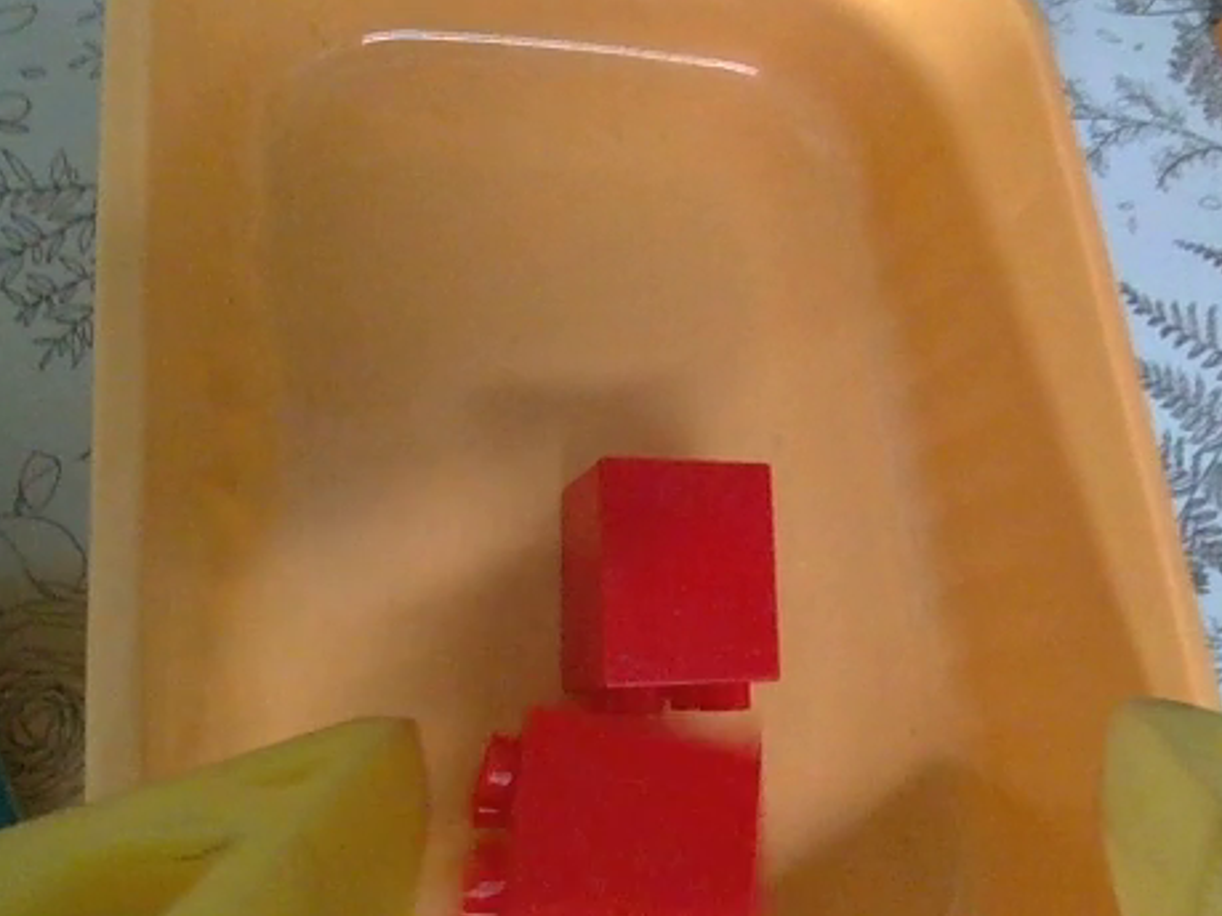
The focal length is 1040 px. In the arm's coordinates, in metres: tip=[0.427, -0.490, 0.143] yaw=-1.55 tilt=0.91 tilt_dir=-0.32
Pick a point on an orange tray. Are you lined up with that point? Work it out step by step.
Orange tray: pixel (565, 121)
Where the gripper would land if lowered straight down: (570, 781)
Error right in the picture ≈ -0.003 m
Error up in the picture ≈ 0.138 m
Picture right, in the arm's axes = (cos(yaw), sin(yaw)) = (cos(-1.55), sin(-1.55)) = (0.021, -1.000)
Picture up, in the arm's axes = (-sin(yaw), cos(yaw)) = (1.000, 0.021)
Move = error right × picture right + error up × picture up = -0.003 × (0.021, -1.000) + 0.138 × (1.000, 0.021) = (0.138, 0.006) m
New position = tip + move = (0.427, -0.490) + (0.138, 0.006) = (0.565, -0.484) m
Length of the move = √(0.138² + 0.006²) = 0.138 m
Lined up (within 0.02 m)? 0.138 ≥ 0.02, so no
